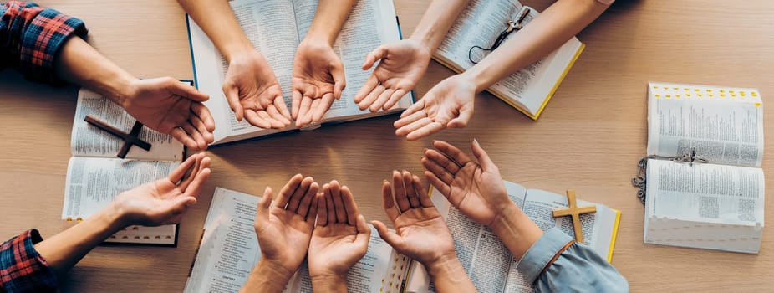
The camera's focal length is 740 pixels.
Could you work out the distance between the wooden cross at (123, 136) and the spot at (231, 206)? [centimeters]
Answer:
23 centimeters
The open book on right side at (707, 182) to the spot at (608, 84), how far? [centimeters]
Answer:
24 centimeters
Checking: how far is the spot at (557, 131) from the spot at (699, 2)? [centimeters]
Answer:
37 centimeters
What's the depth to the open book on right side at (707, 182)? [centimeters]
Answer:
130 centimeters
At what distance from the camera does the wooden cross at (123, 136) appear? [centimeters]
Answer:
130 centimeters
